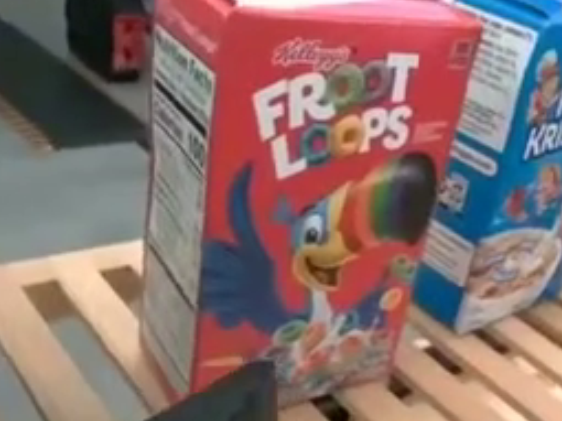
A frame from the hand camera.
Q: How far does pixel (12,27) sit from pixel (375,391) (cm)? No need to be exact. Leave out the unit.
A: 350
Q: How far does pixel (267,106) sit from pixel (27,157) (cm)? No need to be exact. Leave out the unit.
A: 245
Q: How far does pixel (386,232) sit from pixel (100,51) (cm)? No need to be exact. Leave out the unit.
A: 303
Q: Which is closer: pixel (27,221), pixel (386,232)?
A: pixel (386,232)
